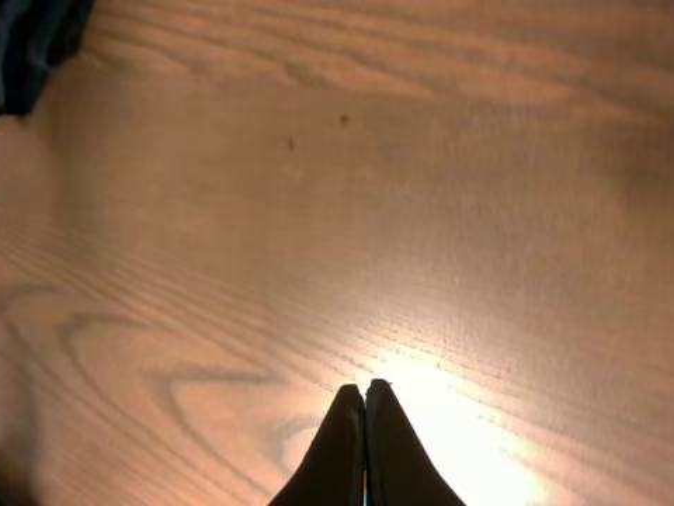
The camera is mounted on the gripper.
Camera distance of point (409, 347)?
246 millimetres
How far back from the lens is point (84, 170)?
363 millimetres
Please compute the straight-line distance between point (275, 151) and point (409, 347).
143 millimetres
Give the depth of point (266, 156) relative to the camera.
287 millimetres
